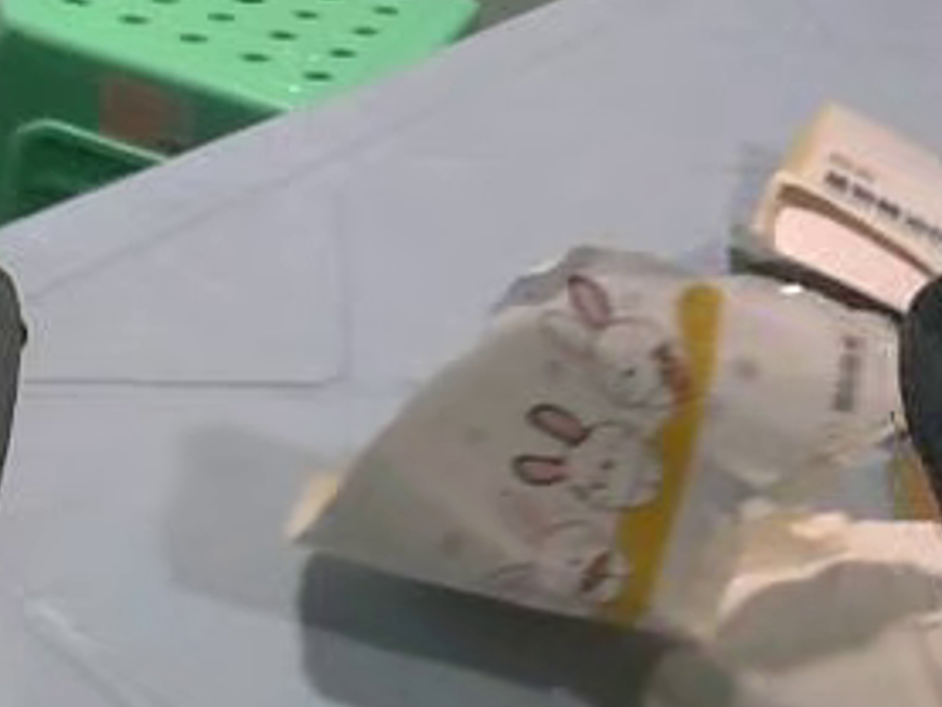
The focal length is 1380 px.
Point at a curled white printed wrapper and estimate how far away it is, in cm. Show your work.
Pixel: (573, 470)
Edges: (562, 609), (647, 256)
Apparent size = √((647 − 562)² + (609 − 256)²) = 363 px
Actual size ≈ 6.2 cm
Distance = focal length × actual size ÷ apparent size = 1380 × 6.2 ÷ 363 = 23.6 cm
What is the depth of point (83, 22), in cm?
82.8
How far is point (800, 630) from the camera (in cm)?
23.6
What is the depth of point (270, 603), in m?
0.26
